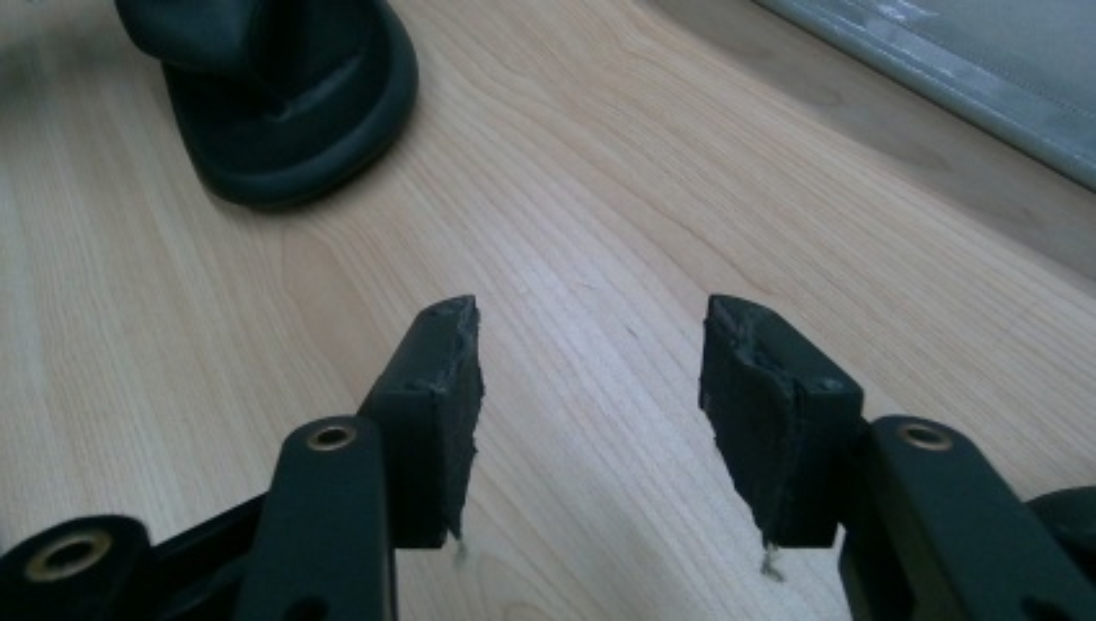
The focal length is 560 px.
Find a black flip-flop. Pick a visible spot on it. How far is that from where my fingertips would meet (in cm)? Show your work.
Where the fingertips would meet: pixel (590, 353), depth ≈ 11.2 cm
Black flip-flop: pixel (290, 71), depth ≈ 24.5 cm
Ahead = object depth - fingertip depth = 24.5 - 11.2 = 13.3 cm
Right of the fingertips ≈ -12.1 cm
Down from the fingertips ≈ -11.4 cm
Total distance = sqrt(ahead^2 + right^2 + down^2) = sqrt(13.3^2 + (-12.1)^2 + (-11.4)^2) = 21.3 cm
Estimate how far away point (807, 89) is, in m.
0.24
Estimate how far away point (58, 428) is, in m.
0.20
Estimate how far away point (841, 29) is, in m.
0.26
